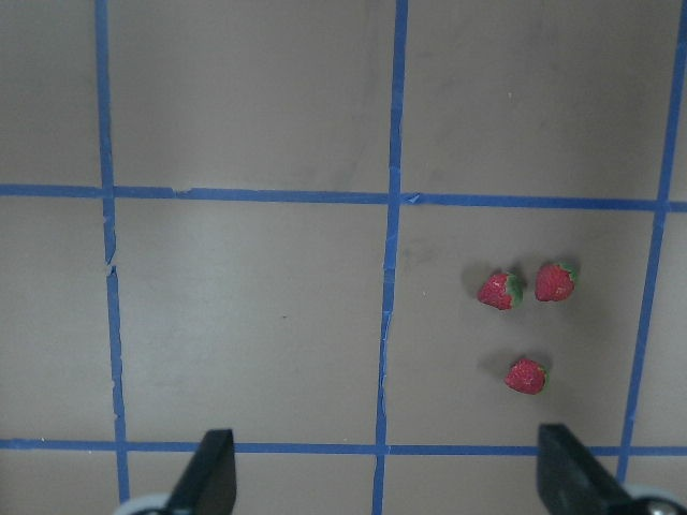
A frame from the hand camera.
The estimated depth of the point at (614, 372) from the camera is 460 millimeters.
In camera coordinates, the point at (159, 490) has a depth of 472 millimeters.
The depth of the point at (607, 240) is 437 millimeters.
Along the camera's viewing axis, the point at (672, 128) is 420 millimeters out.
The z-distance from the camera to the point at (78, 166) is 415 millimeters.
